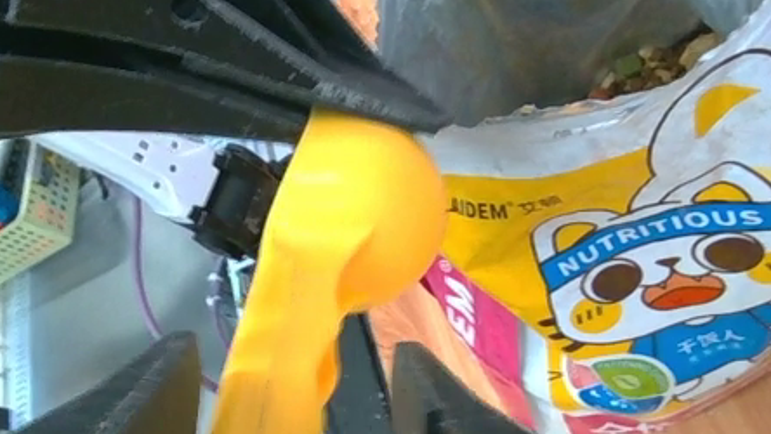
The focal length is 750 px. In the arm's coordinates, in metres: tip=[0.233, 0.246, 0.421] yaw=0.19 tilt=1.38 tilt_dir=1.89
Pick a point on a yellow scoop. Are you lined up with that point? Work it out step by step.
Yellow scoop: pixel (358, 219)
Spot straight below the gripper: (316, 361)
Error right in the image ≈ -0.002 m
Error up in the image ≈ 0.044 m
Image right, in the arm's axes = (cos(yaw), sin(yaw)) = (cos(0.19), sin(0.19)) = (0.982, 0.189)
Image up, in the arm's axes = (-sin(yaw), cos(yaw)) = (-0.189, 0.982)
Move = error right × image right + error up × image up = -0.002 × (0.982, 0.189) + 0.044 × (-0.189, 0.982) = (-0.010, 0.043) m
Goal = tip + move = (0.233, 0.246) + (-0.010, 0.043) = (0.223, 0.289) m
Length of the move = √((-0.010)² + 0.043²) = 0.044 m
Lined up (within 0.02 m)? 0.044 ≥ 0.02, so no
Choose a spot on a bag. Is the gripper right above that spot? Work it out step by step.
Bag: pixel (685, 219)
Spot straight below the gripper: (316, 361)
Error right in the image ≈ 0.058 m
Error up in the image ≈ 0.096 m
Image right, in the arm's axes = (cos(yaw), sin(yaw)) = (cos(0.19), sin(0.19)) = (0.982, 0.189)
Image up, in the arm's axes = (-sin(yaw), cos(yaw)) = (-0.189, 0.982)
Move = error right × image right + error up × image up = 0.058 × (0.982, 0.189) + 0.096 × (-0.189, 0.982) = (0.039, 0.105) m
Goal = tip + move = (0.233, 0.246) + (0.039, 0.105) = (0.272, 0.351) m
Length of the move = √(0.039² + 0.105²) = 0.112 m
Lined up (within 0.02 m)? 0.112 ≥ 0.02, so no
